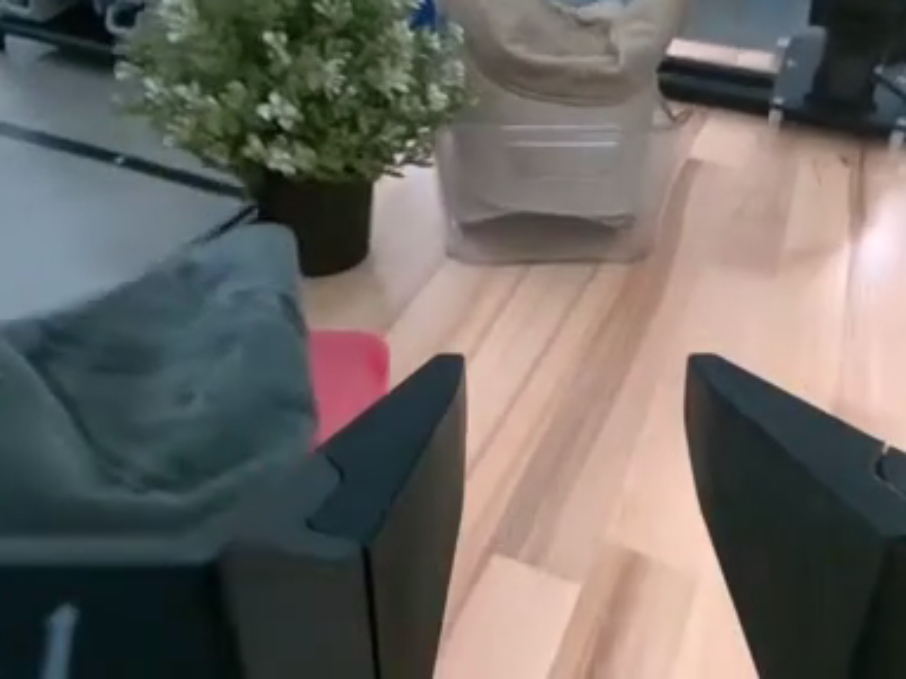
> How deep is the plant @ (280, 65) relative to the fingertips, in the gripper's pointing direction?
30.7 cm
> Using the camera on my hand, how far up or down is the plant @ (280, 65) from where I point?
up: 1.6 cm
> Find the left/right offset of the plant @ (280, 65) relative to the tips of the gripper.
left: 13.0 cm
